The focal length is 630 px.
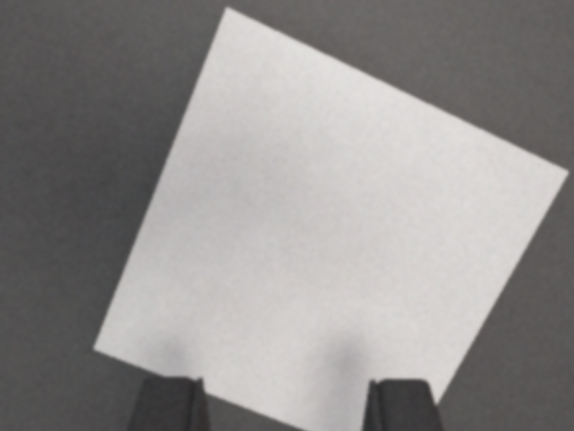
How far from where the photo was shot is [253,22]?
5.44 inches

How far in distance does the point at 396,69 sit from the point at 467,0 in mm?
21

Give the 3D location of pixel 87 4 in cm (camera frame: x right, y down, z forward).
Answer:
(-4.4, -4.6, 14.3)

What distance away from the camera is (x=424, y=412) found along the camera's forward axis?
0.103m

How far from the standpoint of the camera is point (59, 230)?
0.152m

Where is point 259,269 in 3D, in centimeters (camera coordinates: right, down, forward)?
(-0.7, 1.3, 14.9)

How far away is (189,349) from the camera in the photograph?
152mm

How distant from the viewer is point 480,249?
149mm

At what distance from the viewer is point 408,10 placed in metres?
0.145

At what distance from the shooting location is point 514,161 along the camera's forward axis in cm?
14.5

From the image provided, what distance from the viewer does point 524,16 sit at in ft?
0.478

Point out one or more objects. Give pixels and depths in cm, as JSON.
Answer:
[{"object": "tile", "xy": [320, 236], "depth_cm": 14.8}]
